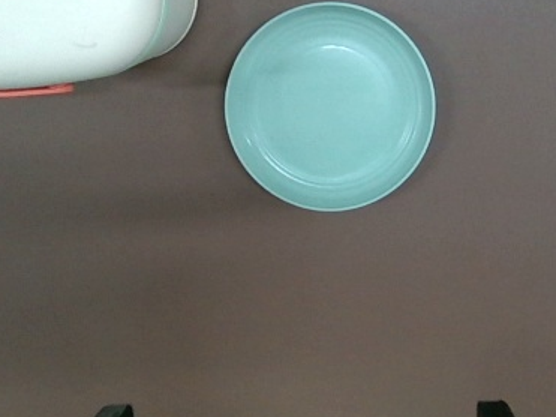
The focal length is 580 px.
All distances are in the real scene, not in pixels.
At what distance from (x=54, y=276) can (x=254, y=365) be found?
0.770ft

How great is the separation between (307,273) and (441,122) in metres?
0.21

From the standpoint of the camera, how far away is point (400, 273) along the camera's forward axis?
23.95 inches

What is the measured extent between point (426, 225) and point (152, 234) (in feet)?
0.94

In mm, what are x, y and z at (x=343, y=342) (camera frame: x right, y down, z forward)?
(74, 149, 641)

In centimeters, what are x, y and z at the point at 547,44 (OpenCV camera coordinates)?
(25.6, -15.6, 51.8)

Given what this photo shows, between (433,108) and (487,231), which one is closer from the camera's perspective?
(433,108)

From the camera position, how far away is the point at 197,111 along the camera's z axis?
57.4 centimetres

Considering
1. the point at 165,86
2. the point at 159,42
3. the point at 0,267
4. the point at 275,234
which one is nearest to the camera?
the point at 159,42

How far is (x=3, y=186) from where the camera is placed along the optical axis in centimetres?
61.9

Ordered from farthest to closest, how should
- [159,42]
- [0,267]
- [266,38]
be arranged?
[0,267], [266,38], [159,42]

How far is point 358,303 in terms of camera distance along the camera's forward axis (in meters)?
0.62

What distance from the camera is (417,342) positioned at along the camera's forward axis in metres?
0.63

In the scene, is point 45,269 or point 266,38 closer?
point 266,38

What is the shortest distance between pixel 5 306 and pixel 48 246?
91mm

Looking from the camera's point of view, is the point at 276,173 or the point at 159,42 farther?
the point at 276,173

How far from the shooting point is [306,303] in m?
0.63

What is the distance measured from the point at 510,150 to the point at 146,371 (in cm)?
46.6

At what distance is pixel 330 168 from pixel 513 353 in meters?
0.30

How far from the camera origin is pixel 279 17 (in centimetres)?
51.5

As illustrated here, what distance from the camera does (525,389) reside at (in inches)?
25.22

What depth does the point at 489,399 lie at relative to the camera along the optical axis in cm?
64.9

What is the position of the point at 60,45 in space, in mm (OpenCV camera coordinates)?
(-137, -104, 384)
